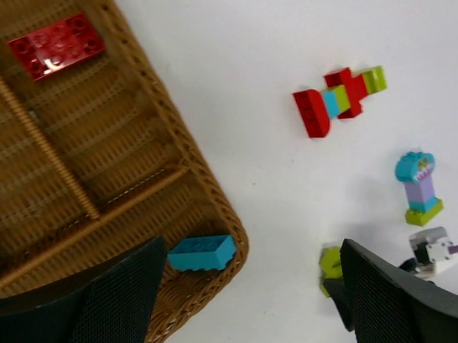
How much does the flat red plate measure along its longest side?
A: 11.1 centimetres
B: 6.4 centimetres
B
Of the tray and the green lego, which has the smaller depth?
A: the tray
B: the green lego
A
How far is the flat red plate from where the picture was taken?
A: 42.4 centimetres
B: 26.5 centimetres
B
Quick one: depth of the teal brick?
A: 8.8 centimetres
B: 16.8 centimetres
C: 32.1 centimetres
C
